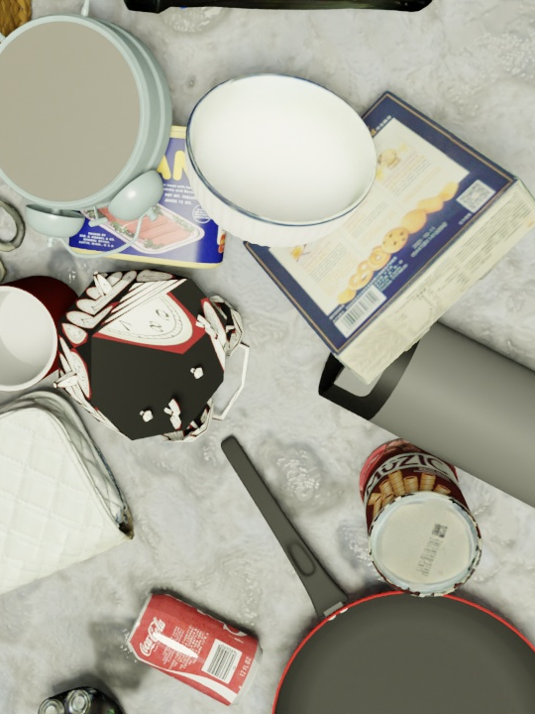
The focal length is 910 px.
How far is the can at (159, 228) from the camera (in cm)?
63.8
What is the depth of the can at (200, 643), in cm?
69.6
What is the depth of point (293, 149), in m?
0.542
